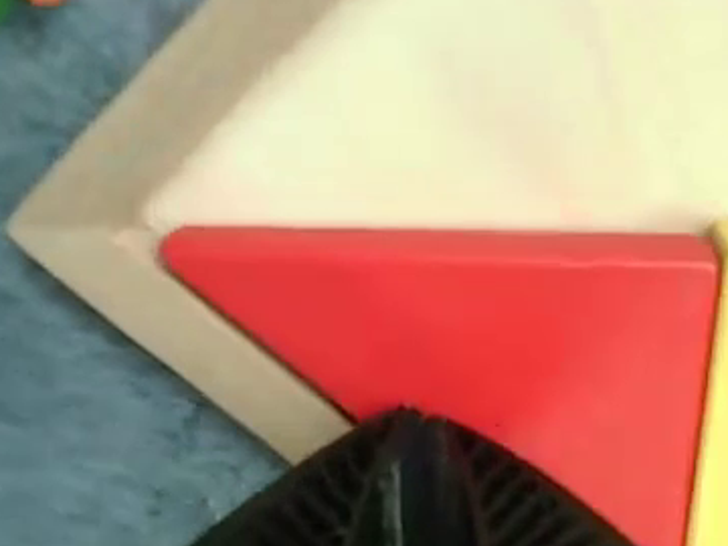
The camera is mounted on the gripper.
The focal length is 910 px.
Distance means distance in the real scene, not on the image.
the spot at [585, 39] / the spot at [174, 152] distance: 4.9 centimetres
depth at the spot at [154, 494]: 14.1 centimetres
the spot at [585, 39] depth estimate: 10.1 centimetres
